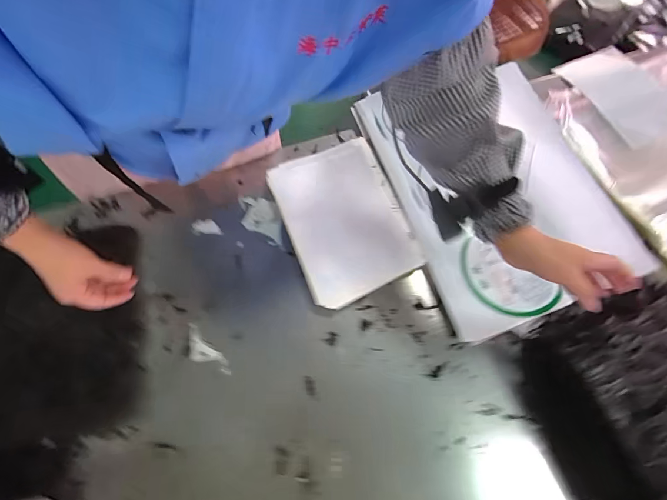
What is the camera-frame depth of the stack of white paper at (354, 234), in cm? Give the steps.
Opposite edges: (317, 152), (373, 292)
Physical size across the view ~ 26.9 cm
Size in the image = sqrt((373 - 317)**2 + (292 - 152)**2) = 151 px
Focal length ~ 360 px
Depth = focal length * physical size / size in the image = 360 * 26.9 / 151 = 64.1 cm
